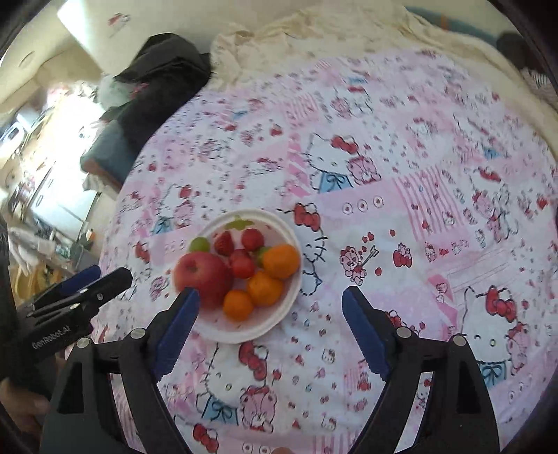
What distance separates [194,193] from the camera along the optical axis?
1.336 feet

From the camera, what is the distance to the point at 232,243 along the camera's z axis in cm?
32.1

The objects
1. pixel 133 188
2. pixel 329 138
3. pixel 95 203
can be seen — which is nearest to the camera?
pixel 329 138

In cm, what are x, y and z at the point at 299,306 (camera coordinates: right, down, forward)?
(3.6, 9.0, 25.2)

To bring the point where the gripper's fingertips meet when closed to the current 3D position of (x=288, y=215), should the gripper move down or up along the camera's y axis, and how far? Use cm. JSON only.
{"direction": "up", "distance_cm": 6.0}

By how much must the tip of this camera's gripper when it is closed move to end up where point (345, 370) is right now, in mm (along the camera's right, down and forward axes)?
(81, 113, 60)

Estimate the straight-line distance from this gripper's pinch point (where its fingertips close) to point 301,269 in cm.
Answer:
13.2

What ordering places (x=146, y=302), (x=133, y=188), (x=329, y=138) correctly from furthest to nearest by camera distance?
(x=133, y=188) → (x=329, y=138) → (x=146, y=302)

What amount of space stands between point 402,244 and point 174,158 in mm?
526

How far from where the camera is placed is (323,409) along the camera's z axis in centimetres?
16.5

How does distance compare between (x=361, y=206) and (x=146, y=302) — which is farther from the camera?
(x=146, y=302)

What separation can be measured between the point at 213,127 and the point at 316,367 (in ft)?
1.917

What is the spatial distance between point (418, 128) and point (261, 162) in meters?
0.312

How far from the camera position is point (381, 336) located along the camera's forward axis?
0.068 meters

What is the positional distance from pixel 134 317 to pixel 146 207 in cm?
23.9

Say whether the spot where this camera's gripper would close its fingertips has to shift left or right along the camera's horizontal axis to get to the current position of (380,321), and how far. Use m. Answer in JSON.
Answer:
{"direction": "right", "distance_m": 0.046}

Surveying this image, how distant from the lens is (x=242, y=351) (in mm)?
248

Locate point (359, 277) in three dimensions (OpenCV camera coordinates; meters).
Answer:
(0.110, 0.056, 0.246)

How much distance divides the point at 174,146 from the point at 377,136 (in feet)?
1.624

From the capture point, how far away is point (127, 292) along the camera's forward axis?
33.2 cm

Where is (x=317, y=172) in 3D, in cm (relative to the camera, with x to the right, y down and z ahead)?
(7.4, -9.3, 32.2)

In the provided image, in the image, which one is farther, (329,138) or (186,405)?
(329,138)

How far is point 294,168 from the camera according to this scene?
0.340m

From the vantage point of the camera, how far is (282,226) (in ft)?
0.977

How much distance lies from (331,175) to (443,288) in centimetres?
22.5

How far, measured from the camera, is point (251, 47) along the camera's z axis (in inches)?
34.69
